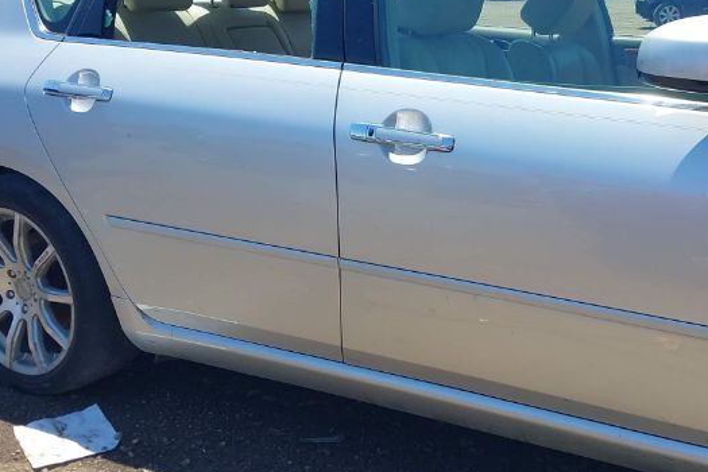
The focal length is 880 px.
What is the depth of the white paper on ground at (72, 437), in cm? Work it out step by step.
Edges: (21, 450), (112, 426)
True span ≈ 30.1 cm
Span in pixels = √((112 − 21)² + (450 − 426)²) = 94 px
Distance = focal length × true span ÷ span in pixels = 880 × 30.1 ÷ 94 = 281.8 cm
